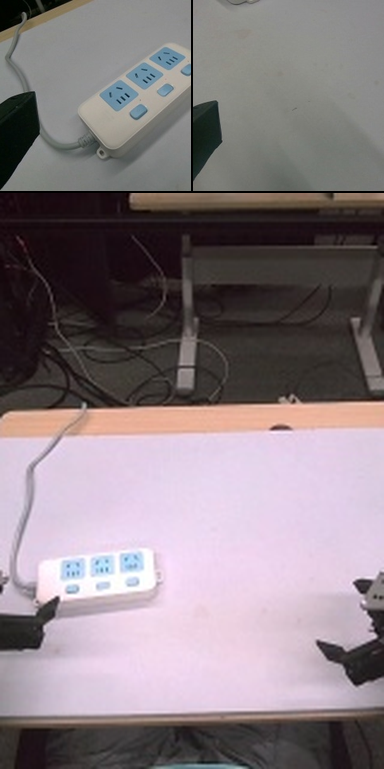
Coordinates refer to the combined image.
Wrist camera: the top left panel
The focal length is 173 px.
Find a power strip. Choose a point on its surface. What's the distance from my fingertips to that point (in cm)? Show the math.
Where the fingertips would meet: pixel (124, 107), depth ≈ 11.4 cm
Power strip: pixel (148, 95), depth ≈ 19.4 cm
Forward = object depth - fingertip depth = 19.4 - 11.4 = 8.0 cm
Right of the fingertips ≈ 3.3 cm
Down from the fingertips ≈ -0.7 cm
Distance = sqrt(forward^2 + right^2 + down^2) = sqrt(8.0^2 + 3.3^2 + (-0.7)^2) = 8.7 cm
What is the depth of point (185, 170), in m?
0.170
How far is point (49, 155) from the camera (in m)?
0.201
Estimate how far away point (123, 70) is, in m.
0.265
